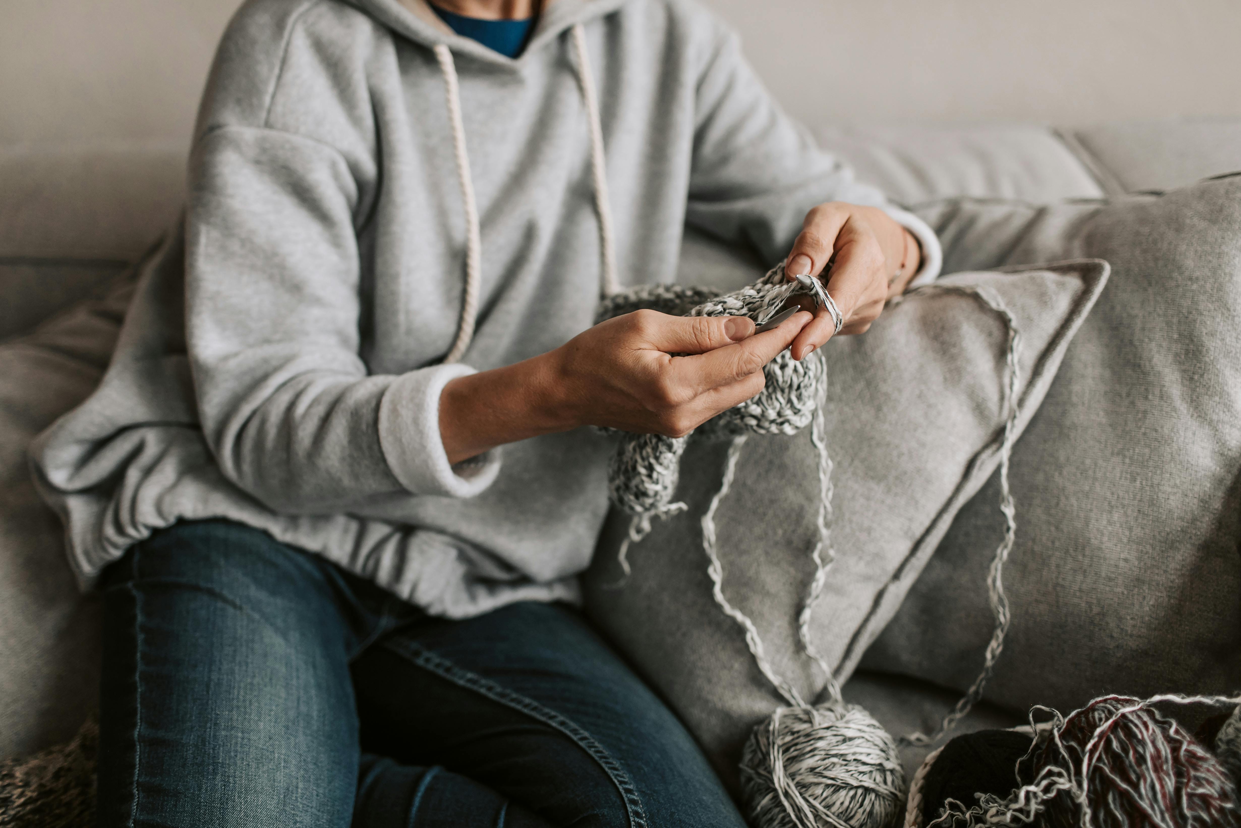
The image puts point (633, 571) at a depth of 61.0 cm.
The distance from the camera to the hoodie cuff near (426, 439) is 50.1 cm.
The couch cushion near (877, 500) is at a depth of 53.1 cm.
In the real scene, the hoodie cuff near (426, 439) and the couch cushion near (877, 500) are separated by 30.4 cm, point to point.
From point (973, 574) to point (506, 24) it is 53.5 cm.
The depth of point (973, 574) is 54.3 cm.
